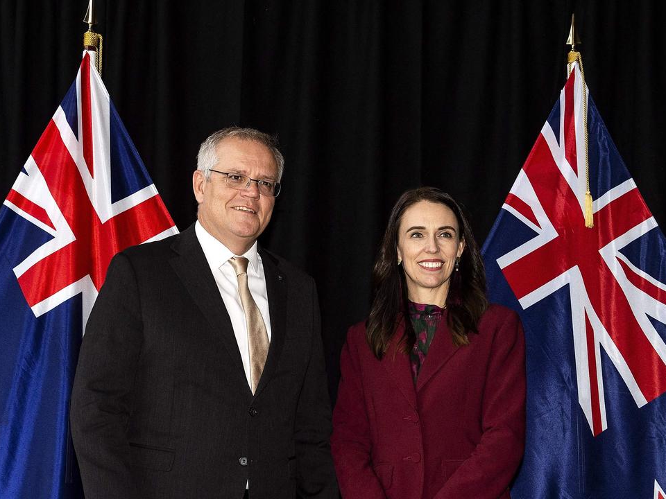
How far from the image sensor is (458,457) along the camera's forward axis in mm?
2213

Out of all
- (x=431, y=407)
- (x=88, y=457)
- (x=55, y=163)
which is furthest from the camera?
(x=55, y=163)

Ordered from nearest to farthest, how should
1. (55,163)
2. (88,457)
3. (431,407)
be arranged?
(88,457)
(431,407)
(55,163)

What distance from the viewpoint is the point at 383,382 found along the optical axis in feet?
7.57

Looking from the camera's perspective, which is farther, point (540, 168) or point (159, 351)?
point (540, 168)

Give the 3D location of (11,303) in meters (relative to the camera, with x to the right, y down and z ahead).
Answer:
(-1.21, 0.21, 2.68)

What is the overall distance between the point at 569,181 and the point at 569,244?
0.92 feet

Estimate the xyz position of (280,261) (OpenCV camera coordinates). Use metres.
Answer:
(-0.18, 0.04, 2.50)

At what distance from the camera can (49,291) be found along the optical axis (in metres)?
2.71

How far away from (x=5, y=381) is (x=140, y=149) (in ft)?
3.99

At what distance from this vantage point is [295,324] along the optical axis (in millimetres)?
2322

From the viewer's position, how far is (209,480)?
6.61ft

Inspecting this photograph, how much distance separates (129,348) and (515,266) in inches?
67.2

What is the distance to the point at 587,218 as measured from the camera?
9.89 ft

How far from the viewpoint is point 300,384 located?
89.3 inches

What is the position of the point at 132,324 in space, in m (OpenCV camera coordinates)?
(-0.57, 0.21, 2.02)

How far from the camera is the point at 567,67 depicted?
3370 millimetres

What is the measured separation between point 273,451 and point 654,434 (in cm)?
173

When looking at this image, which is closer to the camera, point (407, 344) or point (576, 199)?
point (407, 344)

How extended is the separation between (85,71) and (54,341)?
1.12m

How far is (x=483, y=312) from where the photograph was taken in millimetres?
2377

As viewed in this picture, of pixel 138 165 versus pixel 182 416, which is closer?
pixel 182 416

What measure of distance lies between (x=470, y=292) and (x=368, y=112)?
122cm
